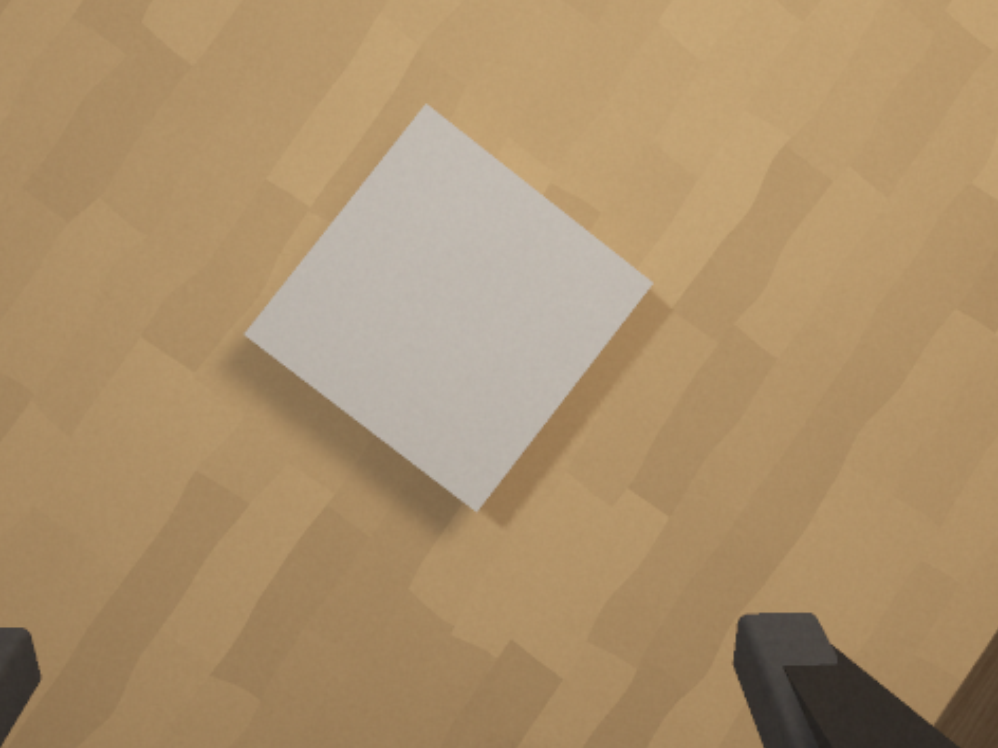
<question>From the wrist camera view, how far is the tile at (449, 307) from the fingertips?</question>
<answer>~0.093 m</answer>
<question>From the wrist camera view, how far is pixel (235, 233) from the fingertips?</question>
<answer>~0.115 m</answer>
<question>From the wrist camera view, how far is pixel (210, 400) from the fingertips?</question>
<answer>~0.107 m</answer>
